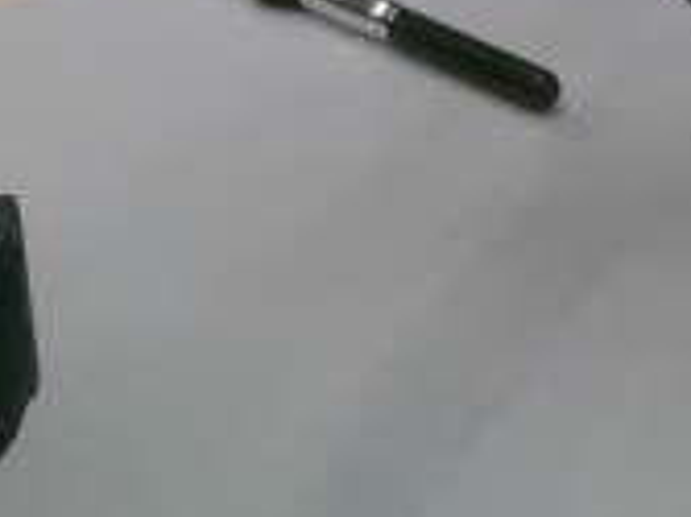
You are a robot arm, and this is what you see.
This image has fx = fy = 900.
[INFO] straight-line distance the powder brush at (399, 26) to point (626, 490): 216 mm.
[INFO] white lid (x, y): Not in frame.
